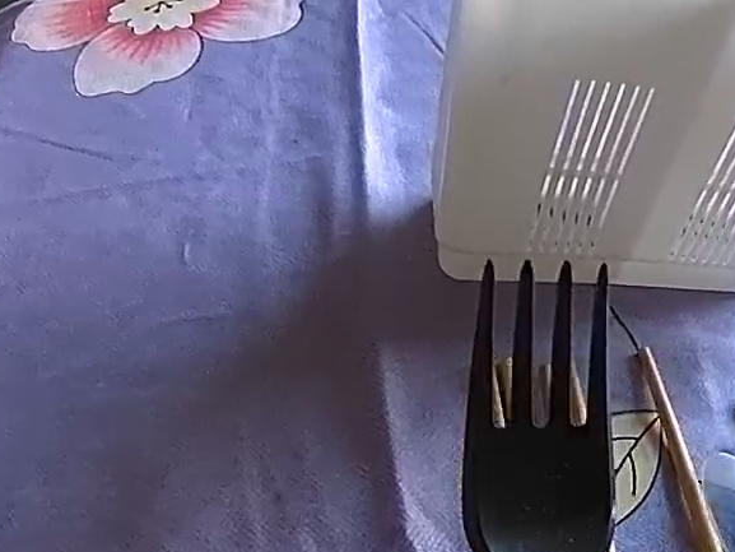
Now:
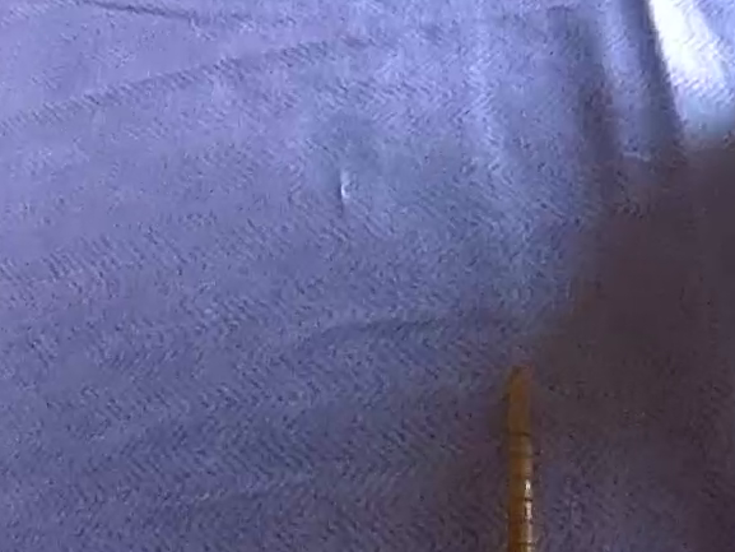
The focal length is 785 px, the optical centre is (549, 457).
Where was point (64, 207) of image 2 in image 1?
[26, 257]
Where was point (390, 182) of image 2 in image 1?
[210, 250]
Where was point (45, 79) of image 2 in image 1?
[15, 185]
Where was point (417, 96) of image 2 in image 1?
[229, 207]
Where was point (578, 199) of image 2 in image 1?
[308, 258]
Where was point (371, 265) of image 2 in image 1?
[195, 290]
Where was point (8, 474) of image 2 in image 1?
out of view
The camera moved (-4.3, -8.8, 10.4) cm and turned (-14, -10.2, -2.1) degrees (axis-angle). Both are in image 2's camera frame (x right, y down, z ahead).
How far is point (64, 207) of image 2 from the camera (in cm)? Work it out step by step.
In image 1: (26, 257)
Lens distortion: too large to triangulate
Depth by eye ≈ 14.7 cm
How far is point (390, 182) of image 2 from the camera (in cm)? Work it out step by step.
In image 1: (210, 250)
Lens distortion: too large to triangulate
Depth by eye ≈ 15.1 cm
